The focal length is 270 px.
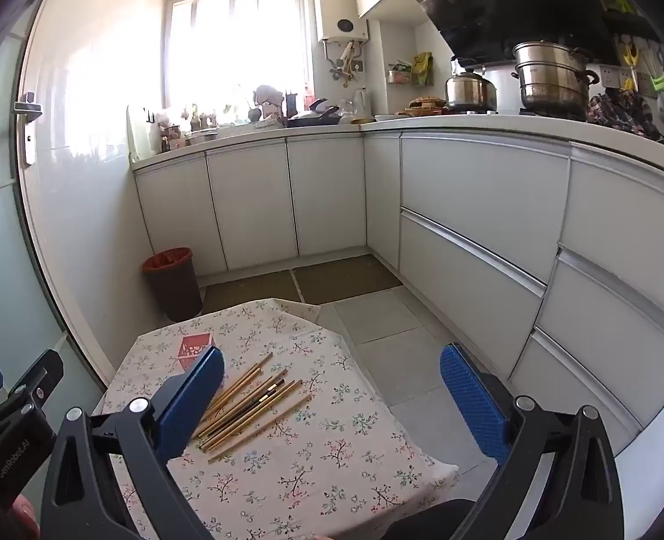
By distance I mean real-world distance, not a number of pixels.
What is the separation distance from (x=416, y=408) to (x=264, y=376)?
0.47m

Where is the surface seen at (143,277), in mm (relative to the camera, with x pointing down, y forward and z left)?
(32, 1074, 913)

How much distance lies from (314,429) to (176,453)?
419 mm

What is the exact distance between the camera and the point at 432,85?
4.397ft

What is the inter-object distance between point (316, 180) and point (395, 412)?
3.675 feet

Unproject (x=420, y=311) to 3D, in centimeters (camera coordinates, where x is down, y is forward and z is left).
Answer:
(18.0, 112.7, -38.7)

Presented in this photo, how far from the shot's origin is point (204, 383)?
0.09 m

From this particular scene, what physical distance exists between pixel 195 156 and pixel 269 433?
122.4 centimetres

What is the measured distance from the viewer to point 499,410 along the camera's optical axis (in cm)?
6.5

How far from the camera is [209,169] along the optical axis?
45.60 inches

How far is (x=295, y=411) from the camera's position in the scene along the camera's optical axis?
45.6cm

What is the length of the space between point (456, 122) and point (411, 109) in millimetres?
798

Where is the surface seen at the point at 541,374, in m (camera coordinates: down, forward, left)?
(0.268, 0.499, -0.539)

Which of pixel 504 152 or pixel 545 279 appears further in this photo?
pixel 504 152

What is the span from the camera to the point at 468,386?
0.08 meters

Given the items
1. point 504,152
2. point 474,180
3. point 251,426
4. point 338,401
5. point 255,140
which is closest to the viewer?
point 251,426

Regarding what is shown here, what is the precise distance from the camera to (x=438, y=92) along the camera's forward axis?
1317 mm

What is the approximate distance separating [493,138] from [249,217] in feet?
3.77

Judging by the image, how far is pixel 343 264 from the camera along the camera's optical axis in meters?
1.57

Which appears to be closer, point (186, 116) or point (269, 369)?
point (269, 369)

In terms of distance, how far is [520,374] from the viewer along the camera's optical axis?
0.58 m

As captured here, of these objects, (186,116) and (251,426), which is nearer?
(251,426)

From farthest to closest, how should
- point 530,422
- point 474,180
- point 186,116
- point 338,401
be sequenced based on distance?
point 186,116 > point 474,180 > point 338,401 > point 530,422
